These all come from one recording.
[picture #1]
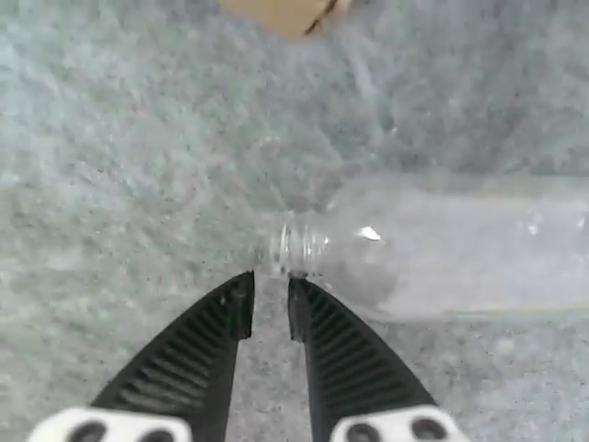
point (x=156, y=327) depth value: 14.0 centimetres.
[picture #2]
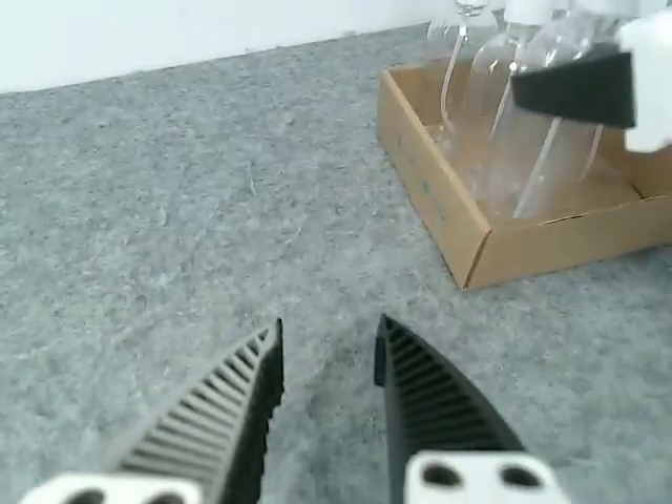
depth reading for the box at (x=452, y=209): 27.8 centimetres.
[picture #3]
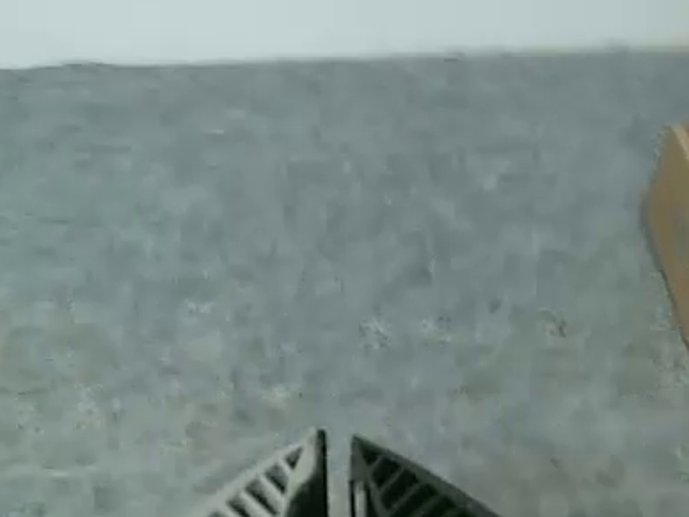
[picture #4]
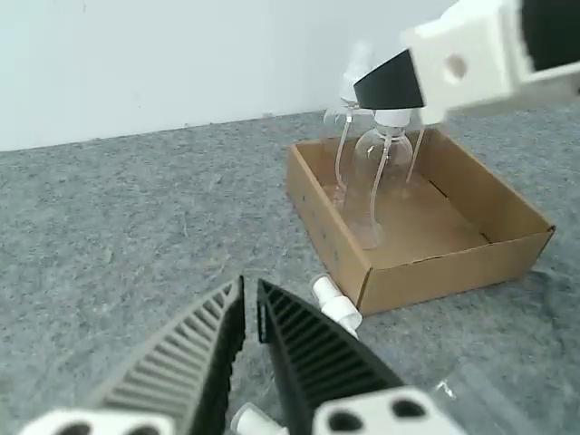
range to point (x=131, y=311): 29.6 centimetres.
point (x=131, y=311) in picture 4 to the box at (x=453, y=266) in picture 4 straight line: 23.3 centimetres.
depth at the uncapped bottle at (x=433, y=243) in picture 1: 14.0 centimetres.
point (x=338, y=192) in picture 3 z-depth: 41.1 centimetres.
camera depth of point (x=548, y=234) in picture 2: 25.9 centimetres.
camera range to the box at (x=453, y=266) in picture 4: 29.1 centimetres.
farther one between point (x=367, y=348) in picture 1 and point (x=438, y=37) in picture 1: Point (x=438, y=37) in picture 1.
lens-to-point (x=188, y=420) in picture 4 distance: 7.5 centimetres.
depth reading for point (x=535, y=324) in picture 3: 34.2 centimetres.
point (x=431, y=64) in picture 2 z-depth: 33.7 centimetres.
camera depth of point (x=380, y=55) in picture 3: 51.3 centimetres.
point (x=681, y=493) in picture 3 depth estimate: 27.9 centimetres.
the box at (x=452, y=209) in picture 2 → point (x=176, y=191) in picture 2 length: 19.7 centimetres.
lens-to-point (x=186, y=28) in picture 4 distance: 44.8 centimetres.
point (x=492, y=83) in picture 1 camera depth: 12.5 centimetres.
